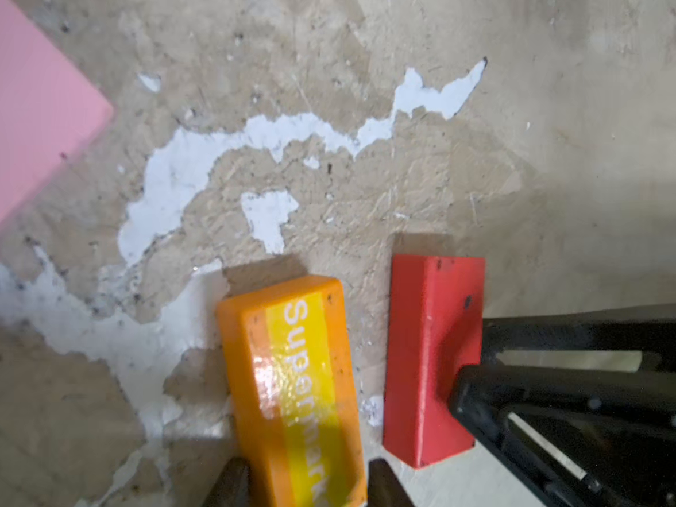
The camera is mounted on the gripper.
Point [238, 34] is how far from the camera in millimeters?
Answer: Around 92 millimeters.
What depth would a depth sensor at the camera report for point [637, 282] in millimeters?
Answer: Around 267 millimeters.
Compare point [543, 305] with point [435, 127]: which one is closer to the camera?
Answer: Point [435, 127].
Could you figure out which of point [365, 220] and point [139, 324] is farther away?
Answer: Point [365, 220].
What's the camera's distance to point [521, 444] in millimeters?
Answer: Around 109 millimeters.
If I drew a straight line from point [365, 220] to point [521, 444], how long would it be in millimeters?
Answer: Around 72 millimeters.
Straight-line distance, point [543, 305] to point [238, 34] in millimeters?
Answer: Around 171 millimeters.
